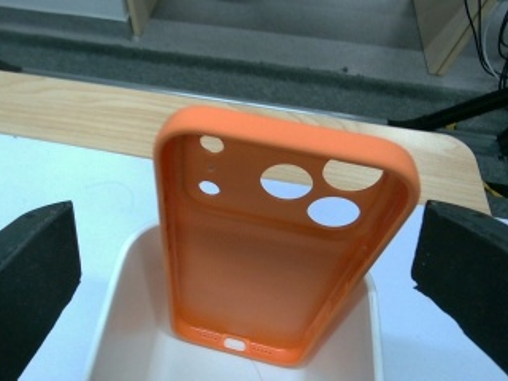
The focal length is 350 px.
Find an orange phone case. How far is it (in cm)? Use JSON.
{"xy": [267, 265], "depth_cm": 13.8}
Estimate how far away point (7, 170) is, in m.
0.271
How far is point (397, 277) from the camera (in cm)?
22.1
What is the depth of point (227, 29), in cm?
143.7
